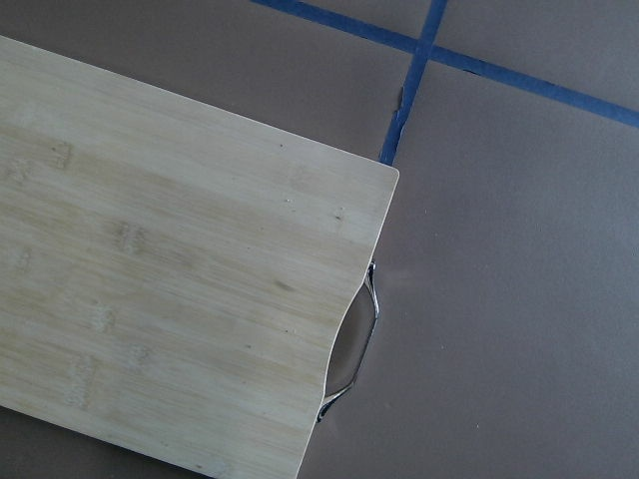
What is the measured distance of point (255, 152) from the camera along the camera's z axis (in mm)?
314

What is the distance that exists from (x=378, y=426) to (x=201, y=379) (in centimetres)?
12.9

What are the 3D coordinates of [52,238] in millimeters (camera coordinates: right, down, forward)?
(-184, 0, 316)

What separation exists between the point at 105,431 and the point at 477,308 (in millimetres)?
274

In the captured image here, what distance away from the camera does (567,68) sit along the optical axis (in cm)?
31.9

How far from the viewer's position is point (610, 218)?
323mm

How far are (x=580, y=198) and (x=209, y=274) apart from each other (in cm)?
26.3

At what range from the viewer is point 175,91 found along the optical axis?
1.054 ft

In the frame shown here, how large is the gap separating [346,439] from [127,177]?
239mm

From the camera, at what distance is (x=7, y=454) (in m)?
0.329

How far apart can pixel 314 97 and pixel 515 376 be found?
24.3cm

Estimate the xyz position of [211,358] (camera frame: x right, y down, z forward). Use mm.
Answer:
(-75, 83, 317)

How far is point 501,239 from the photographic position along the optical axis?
0.324 metres

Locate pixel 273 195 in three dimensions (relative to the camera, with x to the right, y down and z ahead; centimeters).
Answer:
(-3.2, -2.9, 31.4)

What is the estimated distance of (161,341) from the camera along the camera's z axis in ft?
1.041

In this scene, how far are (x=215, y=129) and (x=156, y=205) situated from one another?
0.065 meters

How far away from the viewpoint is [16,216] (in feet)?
1.037

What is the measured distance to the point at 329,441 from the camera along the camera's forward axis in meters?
0.329
